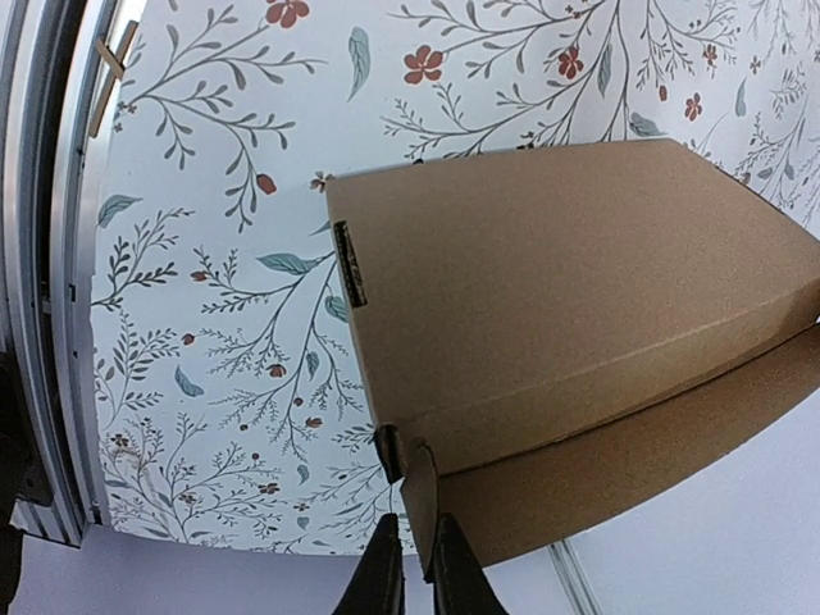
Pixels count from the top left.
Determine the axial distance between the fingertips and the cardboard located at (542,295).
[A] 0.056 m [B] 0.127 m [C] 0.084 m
A
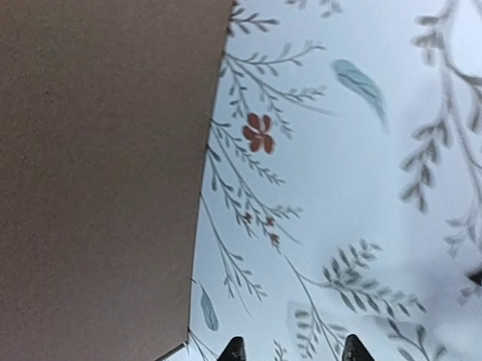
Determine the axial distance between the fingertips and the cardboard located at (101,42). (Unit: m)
0.016 m
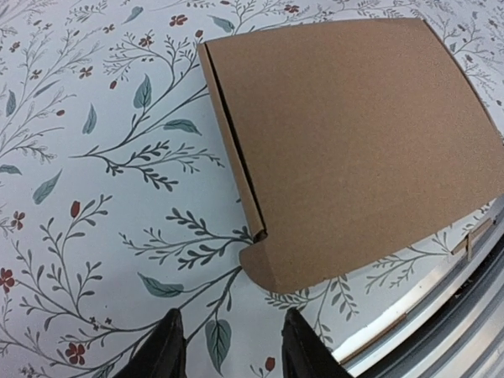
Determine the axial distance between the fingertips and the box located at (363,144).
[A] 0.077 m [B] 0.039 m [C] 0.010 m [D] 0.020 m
A
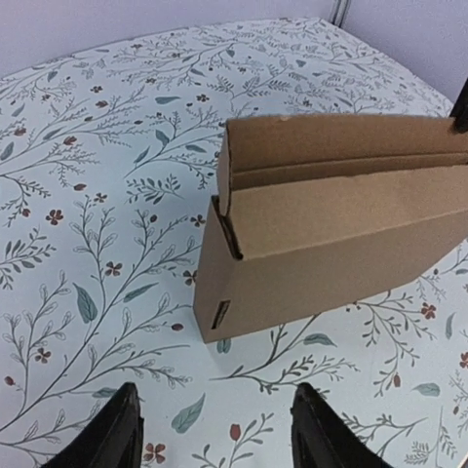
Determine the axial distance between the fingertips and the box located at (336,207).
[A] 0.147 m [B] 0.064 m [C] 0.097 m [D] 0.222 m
B
